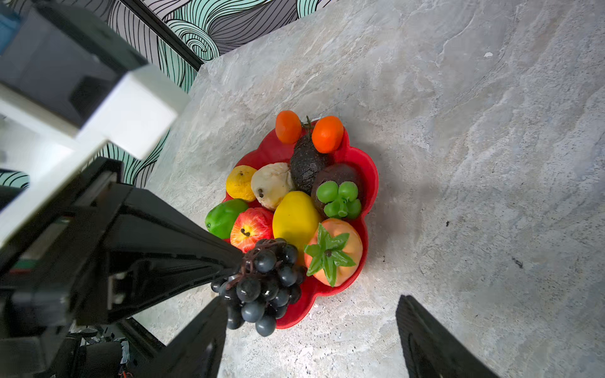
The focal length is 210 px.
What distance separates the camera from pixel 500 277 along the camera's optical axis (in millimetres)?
194

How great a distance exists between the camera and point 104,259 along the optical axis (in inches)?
4.09

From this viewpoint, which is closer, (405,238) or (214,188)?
(405,238)

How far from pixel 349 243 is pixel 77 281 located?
17.4 cm

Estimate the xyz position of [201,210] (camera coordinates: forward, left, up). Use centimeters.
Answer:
(45.0, 22.7, -4.7)

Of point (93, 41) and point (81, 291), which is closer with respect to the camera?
point (93, 41)

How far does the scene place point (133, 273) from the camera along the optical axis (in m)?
0.13

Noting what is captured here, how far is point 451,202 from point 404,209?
0.05m

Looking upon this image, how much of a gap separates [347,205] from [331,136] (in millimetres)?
86

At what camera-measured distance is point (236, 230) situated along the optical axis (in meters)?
0.28

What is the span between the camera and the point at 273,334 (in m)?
0.27

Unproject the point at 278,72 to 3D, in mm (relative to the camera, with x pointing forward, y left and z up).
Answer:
(507, 71, 254)

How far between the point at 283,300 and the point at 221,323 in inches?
4.49

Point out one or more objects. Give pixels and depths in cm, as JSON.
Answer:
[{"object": "orange-red leafy fruit", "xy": [333, 251], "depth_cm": 19.1}, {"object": "red scalloped fruit bowl", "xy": [368, 163], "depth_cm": 24.7}]

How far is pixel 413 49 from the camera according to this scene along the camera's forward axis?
1.117 ft

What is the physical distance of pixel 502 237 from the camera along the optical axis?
0.20 m

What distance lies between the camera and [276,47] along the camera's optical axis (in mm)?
556

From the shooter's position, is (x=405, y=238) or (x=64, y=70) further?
(x=405, y=238)
